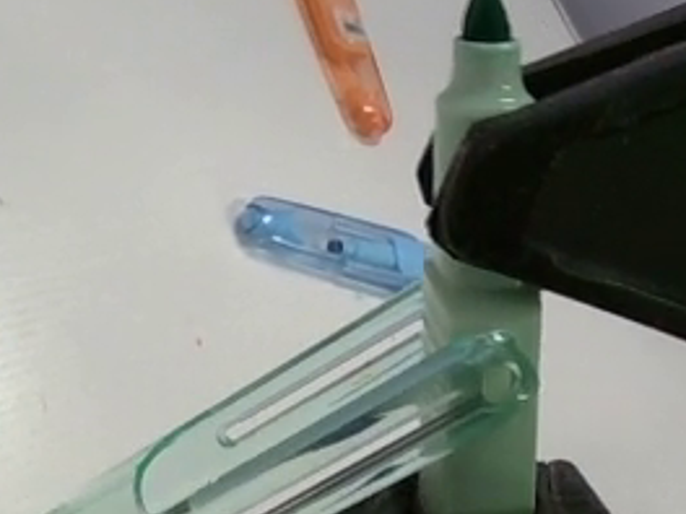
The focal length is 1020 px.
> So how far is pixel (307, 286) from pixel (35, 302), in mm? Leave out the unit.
108
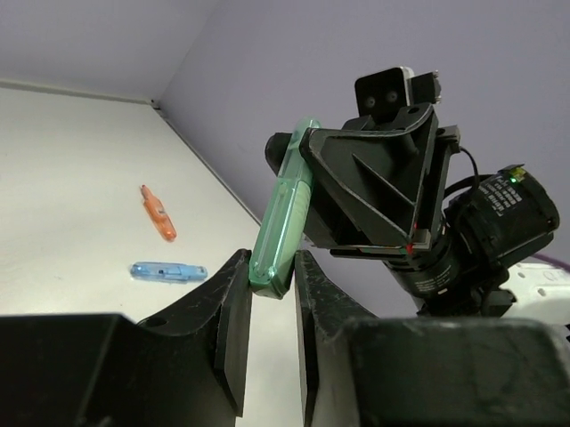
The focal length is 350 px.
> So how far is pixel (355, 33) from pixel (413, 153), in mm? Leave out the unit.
573
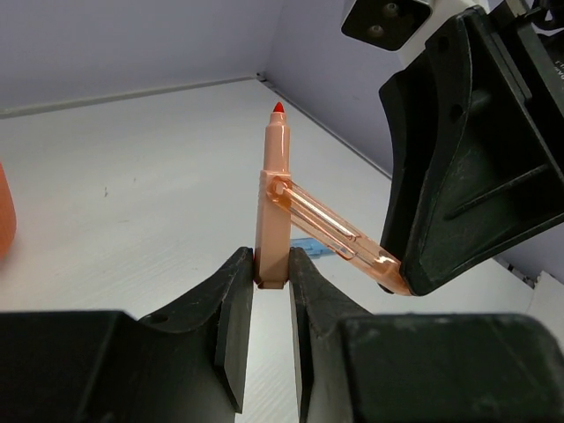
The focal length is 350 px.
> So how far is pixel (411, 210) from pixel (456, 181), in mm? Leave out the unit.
30
